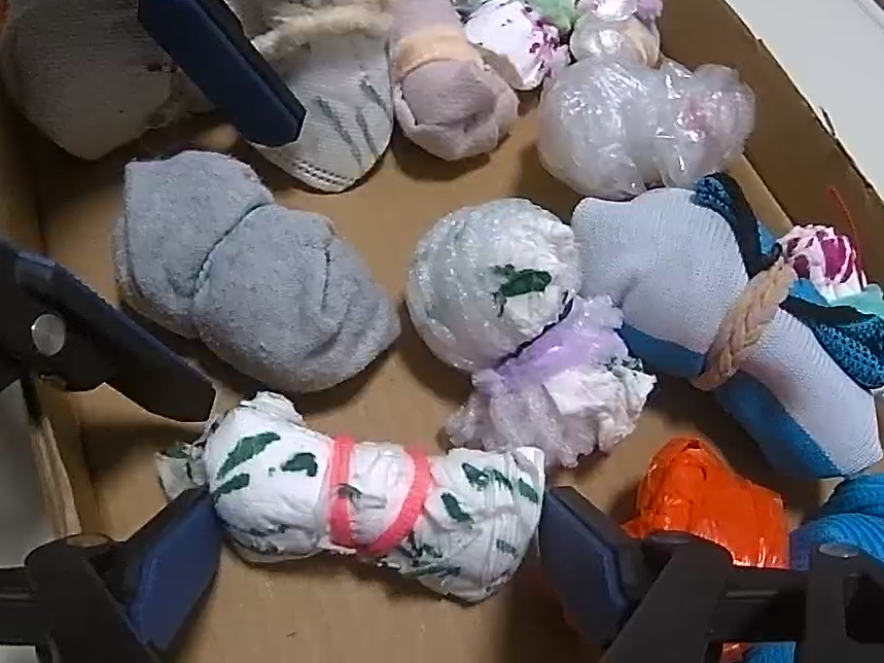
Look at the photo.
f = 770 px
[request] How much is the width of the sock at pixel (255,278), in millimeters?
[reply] 36
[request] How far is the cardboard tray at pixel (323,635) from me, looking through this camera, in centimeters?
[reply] 16.4
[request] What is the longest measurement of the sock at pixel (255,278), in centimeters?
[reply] 7.2
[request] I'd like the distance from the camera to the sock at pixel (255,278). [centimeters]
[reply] 16.4
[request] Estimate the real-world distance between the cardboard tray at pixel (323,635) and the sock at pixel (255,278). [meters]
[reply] 0.082
